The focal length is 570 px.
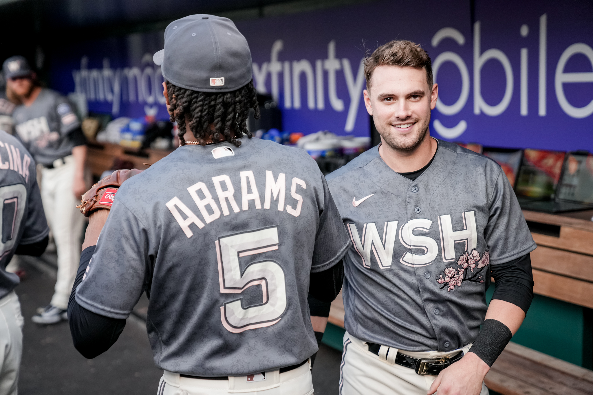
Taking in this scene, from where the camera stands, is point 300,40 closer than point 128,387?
No

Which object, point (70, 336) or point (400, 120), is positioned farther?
point (70, 336)

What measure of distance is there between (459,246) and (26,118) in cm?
409

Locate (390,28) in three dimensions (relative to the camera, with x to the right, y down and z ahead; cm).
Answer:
(67, -120, 408)

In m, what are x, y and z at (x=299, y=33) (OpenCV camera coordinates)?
(0.03, -1.38, 4.82)

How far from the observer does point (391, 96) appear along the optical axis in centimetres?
171

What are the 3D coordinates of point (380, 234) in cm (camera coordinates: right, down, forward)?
(25, 11, 171)

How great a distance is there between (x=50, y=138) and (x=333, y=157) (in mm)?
2386

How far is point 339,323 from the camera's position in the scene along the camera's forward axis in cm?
339

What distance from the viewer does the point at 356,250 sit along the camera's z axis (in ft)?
5.81

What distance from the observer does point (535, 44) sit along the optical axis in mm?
3230

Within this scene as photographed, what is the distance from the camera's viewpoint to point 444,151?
177 cm

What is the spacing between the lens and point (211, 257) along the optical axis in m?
1.27

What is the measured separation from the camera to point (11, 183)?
6.79 ft

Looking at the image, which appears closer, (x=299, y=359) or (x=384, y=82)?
(x=299, y=359)

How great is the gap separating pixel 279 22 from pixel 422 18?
5.18 ft

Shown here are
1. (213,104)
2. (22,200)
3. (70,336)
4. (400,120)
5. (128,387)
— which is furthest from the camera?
(70,336)

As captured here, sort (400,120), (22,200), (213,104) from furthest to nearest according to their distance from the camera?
(22,200) → (400,120) → (213,104)

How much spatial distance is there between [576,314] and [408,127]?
1927mm

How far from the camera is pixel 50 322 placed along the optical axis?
4.39 meters

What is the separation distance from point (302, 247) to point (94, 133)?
6661mm

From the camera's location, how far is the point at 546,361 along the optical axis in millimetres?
2791

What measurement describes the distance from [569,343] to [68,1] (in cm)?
436
